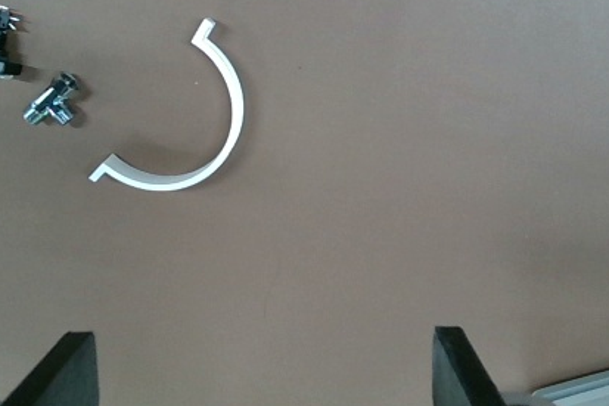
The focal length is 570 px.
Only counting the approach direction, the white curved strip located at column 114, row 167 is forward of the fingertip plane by 39.6 centimeters.
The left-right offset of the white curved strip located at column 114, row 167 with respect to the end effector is 17.7 centimeters to the left.
